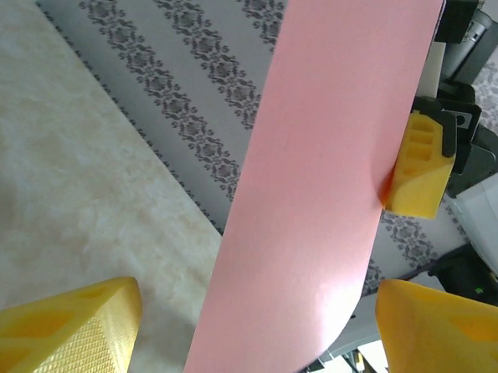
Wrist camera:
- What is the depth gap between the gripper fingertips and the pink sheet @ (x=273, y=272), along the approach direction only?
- In the pointing direction, the distance still to close between the jaws and the pink sheet @ (x=273, y=272) is 0.4 inches.
